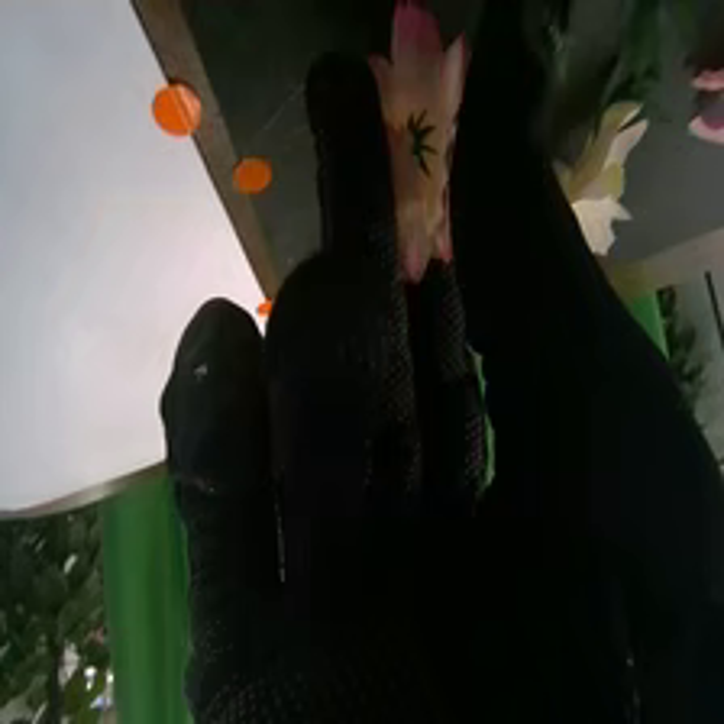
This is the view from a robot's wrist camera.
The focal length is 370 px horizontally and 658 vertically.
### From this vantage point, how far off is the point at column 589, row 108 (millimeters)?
160 millimeters from the camera.

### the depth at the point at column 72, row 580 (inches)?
I'd estimate 95.8 inches.

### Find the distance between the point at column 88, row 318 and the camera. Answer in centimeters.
That's 16.4 centimeters.

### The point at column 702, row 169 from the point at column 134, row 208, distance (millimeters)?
My estimate is 331 millimeters.

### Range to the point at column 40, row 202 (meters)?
Looks like 0.113 meters.

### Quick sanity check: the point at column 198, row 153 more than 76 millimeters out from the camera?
Yep.

